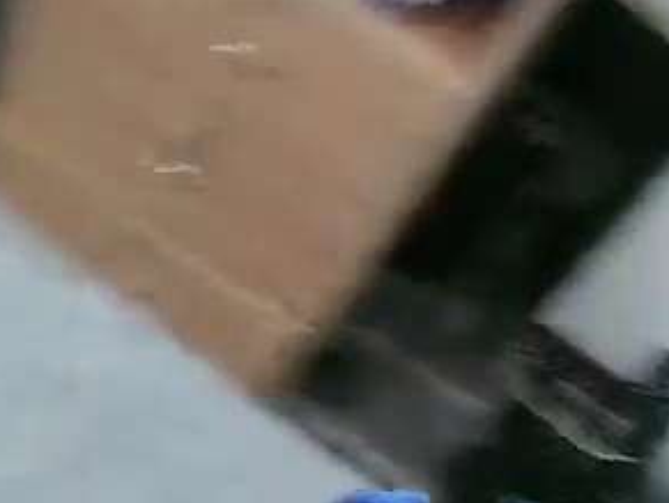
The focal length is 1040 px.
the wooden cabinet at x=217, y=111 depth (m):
1.20
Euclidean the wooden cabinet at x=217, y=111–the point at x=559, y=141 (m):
0.43
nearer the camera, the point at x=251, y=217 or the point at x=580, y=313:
point at x=251, y=217
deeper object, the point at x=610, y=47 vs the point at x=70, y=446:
point at x=610, y=47
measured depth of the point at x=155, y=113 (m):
1.24
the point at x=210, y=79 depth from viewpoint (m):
1.18
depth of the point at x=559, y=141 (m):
1.33
